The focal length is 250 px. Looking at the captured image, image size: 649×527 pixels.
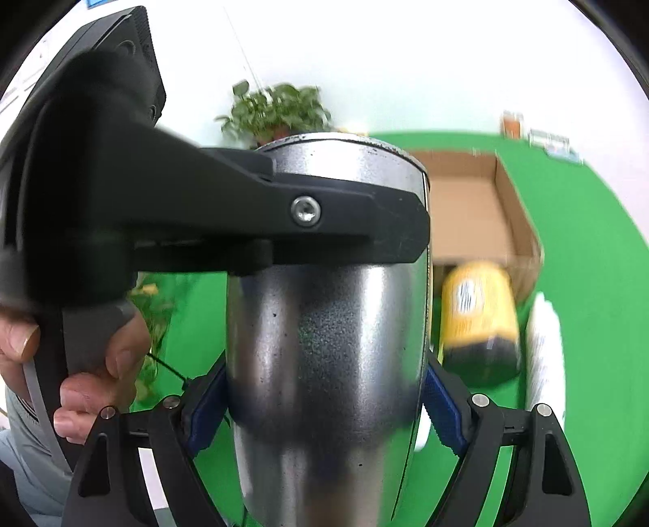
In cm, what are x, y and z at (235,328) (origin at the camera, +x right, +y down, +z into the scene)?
(-3.1, 1.6, 8.1)

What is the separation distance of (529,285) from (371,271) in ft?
0.851

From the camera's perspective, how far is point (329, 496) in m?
0.063

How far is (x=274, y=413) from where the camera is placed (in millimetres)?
69

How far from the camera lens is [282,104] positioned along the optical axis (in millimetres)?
803

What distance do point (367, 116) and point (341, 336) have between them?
3.653 ft

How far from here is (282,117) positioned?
85.0cm

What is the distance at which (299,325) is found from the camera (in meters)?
0.070

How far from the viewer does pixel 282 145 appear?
0.247 feet

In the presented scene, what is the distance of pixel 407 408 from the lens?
7.6 centimetres

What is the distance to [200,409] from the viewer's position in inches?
2.69

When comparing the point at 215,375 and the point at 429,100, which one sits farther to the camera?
the point at 429,100

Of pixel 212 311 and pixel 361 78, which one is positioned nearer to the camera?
pixel 212 311

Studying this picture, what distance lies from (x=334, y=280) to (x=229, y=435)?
309 millimetres

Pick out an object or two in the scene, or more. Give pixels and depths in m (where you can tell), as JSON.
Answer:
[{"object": "potted plant", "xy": [276, 109], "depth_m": 0.809}, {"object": "yellow jar", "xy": [479, 316]}, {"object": "white bottle", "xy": [544, 348]}]

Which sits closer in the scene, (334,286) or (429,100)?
(334,286)

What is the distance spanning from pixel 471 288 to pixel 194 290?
495 millimetres

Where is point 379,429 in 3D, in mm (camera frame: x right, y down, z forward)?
(17, 48, 70)
